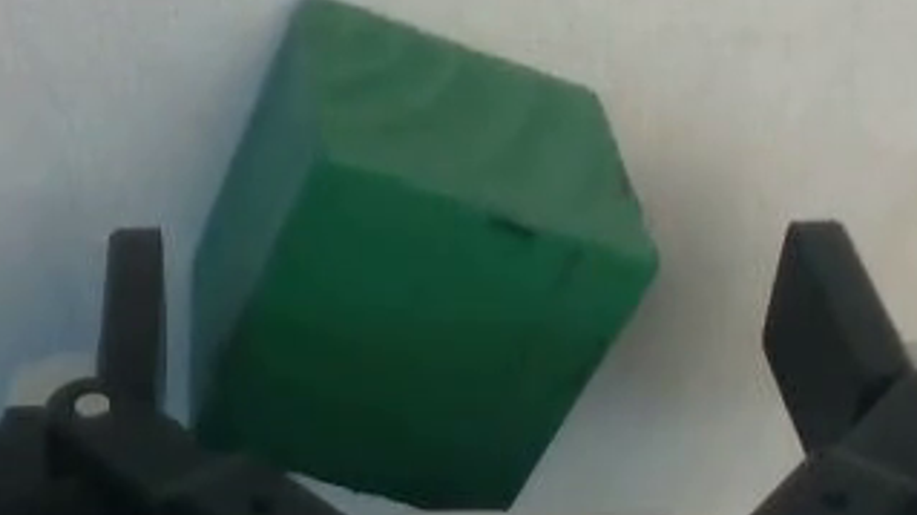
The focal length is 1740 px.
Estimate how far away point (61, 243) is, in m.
0.284
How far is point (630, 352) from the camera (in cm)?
29.6
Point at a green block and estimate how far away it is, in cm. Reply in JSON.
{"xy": [426, 251], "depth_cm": 22.2}
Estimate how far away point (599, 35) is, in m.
0.259
